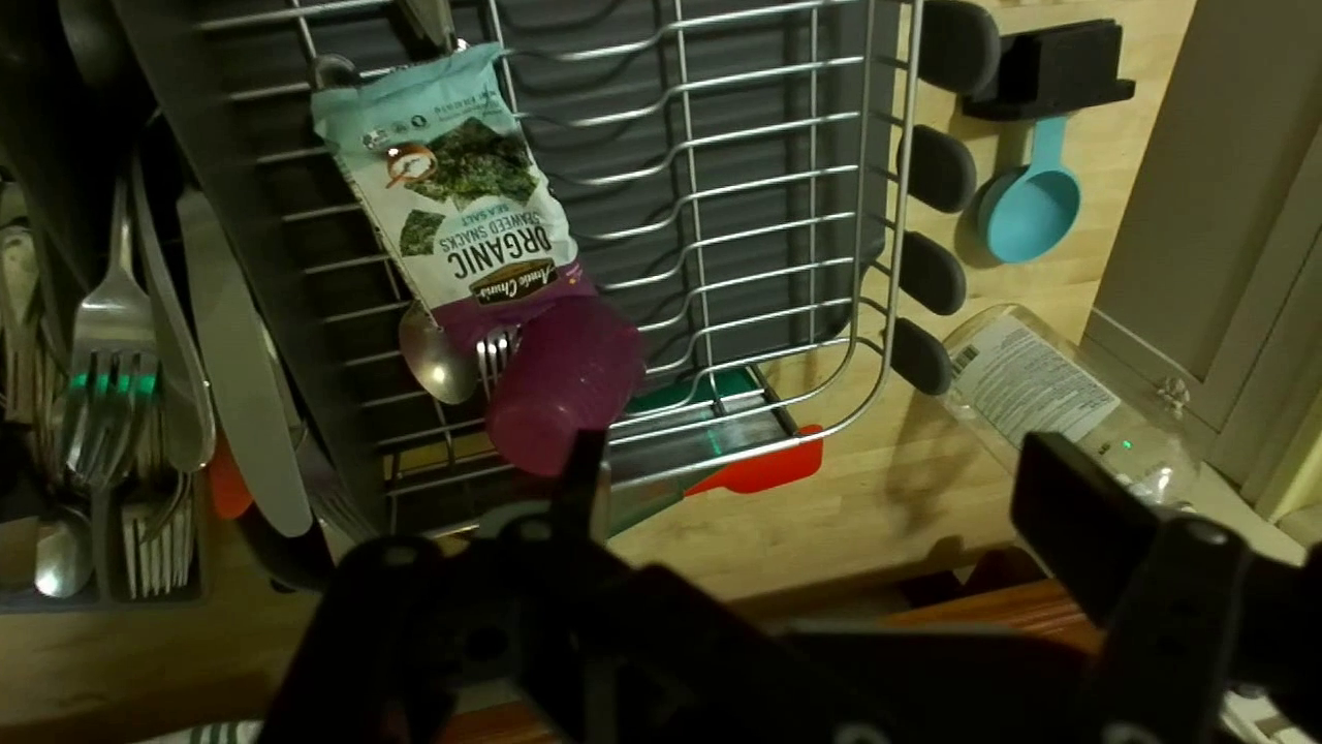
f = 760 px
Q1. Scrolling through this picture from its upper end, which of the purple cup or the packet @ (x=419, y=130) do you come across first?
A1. the packet

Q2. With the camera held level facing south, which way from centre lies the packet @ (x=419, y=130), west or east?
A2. east

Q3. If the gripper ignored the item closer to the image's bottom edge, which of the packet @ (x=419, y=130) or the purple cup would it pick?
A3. the packet

